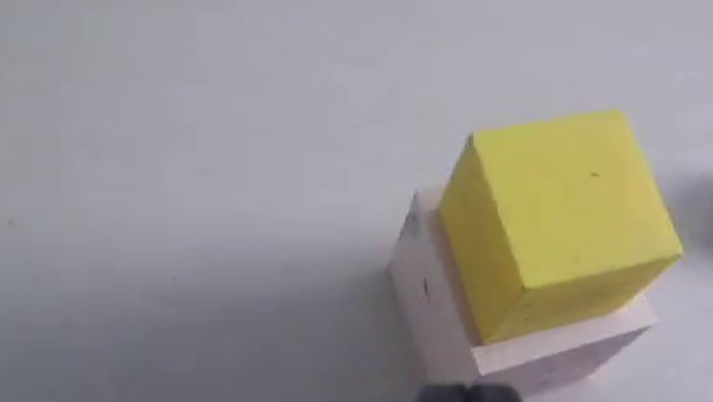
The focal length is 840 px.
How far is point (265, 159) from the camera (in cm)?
42.2
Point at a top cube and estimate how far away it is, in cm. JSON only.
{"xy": [559, 228], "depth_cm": 28.0}
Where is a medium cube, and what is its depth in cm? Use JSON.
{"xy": [551, 356], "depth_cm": 32.9}
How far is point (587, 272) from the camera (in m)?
0.276
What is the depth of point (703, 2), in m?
0.540
